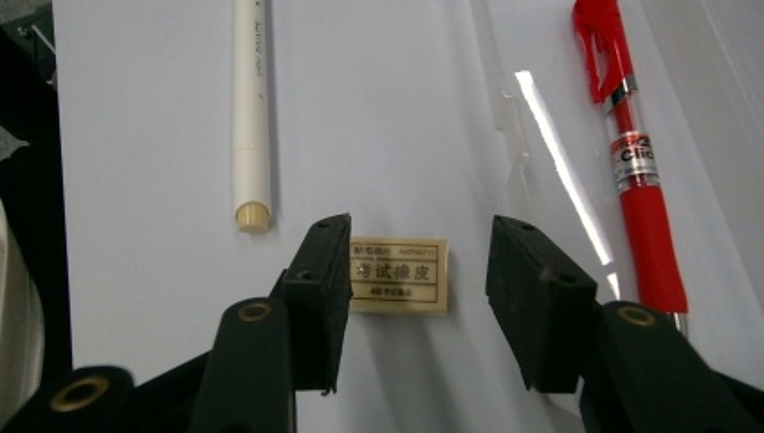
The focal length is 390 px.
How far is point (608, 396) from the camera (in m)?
0.060
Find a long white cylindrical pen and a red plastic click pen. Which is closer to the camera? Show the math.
Long white cylindrical pen: pixel (253, 112), depth ≈ 14.6 cm
Red plastic click pen: pixel (635, 157), depth ≈ 12.6 cm
Comparison: 12.6 < 14.6
Answer: red plastic click pen
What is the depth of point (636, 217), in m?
0.121
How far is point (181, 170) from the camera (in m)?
0.153
